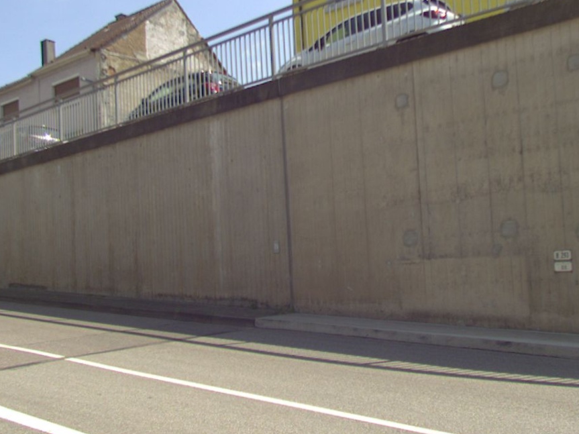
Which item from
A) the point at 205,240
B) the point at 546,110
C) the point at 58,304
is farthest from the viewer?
the point at 58,304

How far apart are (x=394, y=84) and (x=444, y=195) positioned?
6.53 feet

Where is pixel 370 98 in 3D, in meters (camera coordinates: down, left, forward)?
(-1.91, -1.34, 11.18)

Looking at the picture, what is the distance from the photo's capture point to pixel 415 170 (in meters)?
10.6

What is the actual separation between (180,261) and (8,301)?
536 centimetres

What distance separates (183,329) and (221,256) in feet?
7.54

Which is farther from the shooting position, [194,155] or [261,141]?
[194,155]

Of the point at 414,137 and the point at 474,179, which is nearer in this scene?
the point at 474,179

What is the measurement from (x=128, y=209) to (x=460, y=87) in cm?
814

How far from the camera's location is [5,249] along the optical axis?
739 inches

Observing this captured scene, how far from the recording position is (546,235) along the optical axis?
30.8ft

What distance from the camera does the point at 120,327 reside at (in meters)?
11.6

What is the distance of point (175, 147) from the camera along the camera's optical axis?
46.7ft

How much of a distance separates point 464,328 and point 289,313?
3.31m

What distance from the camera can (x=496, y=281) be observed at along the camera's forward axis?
9.78m

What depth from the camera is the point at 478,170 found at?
10019 millimetres

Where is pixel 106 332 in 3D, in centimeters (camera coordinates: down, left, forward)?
(184, 302, 1086)

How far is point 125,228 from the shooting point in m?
15.2

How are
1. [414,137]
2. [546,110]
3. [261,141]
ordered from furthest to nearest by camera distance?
[261,141]
[414,137]
[546,110]

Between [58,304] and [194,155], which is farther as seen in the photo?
[58,304]

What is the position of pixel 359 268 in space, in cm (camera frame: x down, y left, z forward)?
(84, -116, 1123)

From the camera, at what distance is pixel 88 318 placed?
13165 mm

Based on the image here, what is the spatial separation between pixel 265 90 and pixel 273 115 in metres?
0.47
